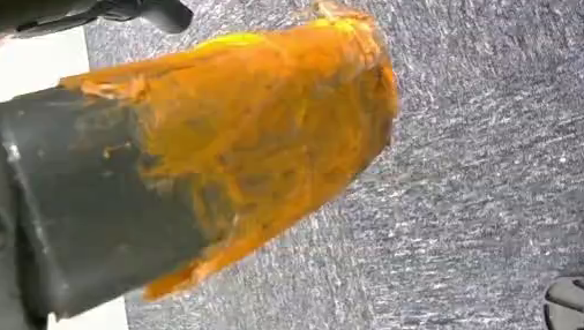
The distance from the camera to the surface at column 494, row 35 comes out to 51.3 centimetres.
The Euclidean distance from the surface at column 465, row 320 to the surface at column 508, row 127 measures 21.9 centimetres.
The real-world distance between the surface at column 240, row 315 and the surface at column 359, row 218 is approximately 31.5 centimetres.
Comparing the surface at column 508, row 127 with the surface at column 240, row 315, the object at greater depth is the surface at column 240, row 315.
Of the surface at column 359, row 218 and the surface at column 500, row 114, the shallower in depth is the surface at column 500, row 114.
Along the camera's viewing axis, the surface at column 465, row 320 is 57.2 centimetres out.
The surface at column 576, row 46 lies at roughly 46.5 centimetres from the camera.
